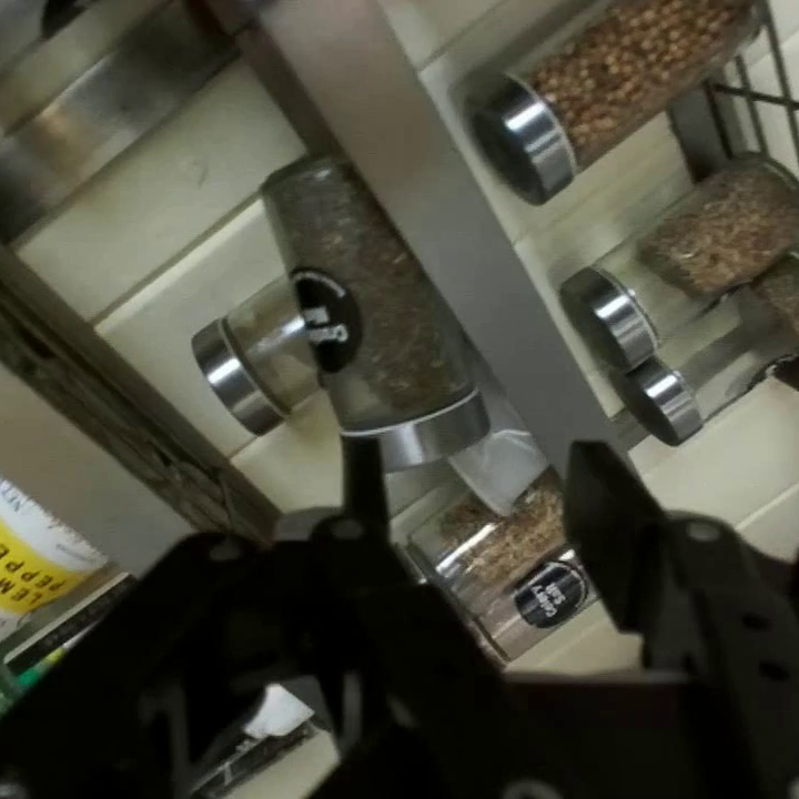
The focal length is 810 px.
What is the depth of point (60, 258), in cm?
27.4
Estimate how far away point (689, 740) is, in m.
0.09
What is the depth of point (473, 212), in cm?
21.6
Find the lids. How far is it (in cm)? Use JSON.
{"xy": [539, 139], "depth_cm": 25.4}
